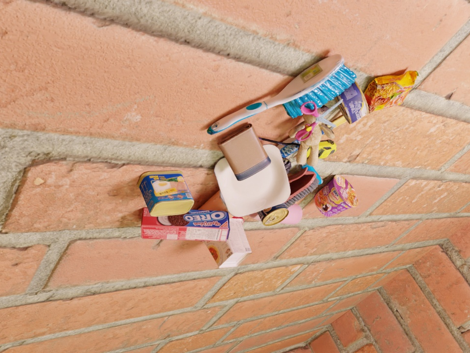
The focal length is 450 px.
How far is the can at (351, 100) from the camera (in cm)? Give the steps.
Edge pixels: (344, 90), (361, 118)
Physical size parallel to the image plane ≈ 7.2 cm
Size in pixels = √((361 - 344)² + (118 - 90)²) = 33 px
Distance from the camera = focal length · physical size / size in pixels = 450 · 7.2 / 33 = 98.2 cm
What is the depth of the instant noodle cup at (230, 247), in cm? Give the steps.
Edge pixels: (209, 251), (243, 219)
Physical size parallel to the image plane ≈ 12.9 cm
Size in pixels = √((243 - 209)² + (251 - 219)²) = 47 px
Distance from the camera = focal length · physical size / size in pixels = 450 · 12.9 / 47 = 123.5 cm
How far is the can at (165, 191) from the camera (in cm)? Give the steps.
Edge pixels: (141, 192), (190, 193)
Physical size parallel to the image plane ≈ 10.7 cm
Size in pixels = √((190 - 141)² + (193 - 192)²) = 49 px
Distance from the camera = focal length · physical size / size in pixels = 450 · 10.7 / 49 = 98.3 cm
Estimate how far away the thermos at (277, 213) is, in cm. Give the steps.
Edge pixels: (258, 214), (302, 211)
Physical size parallel to the image plane ≈ 12.8 cm
Size in pixels = √((302 - 258)² + (214 - 211)²) = 44 px
Distance from the camera = focal length · physical size / size in pixels = 450 · 12.8 / 44 = 130.9 cm
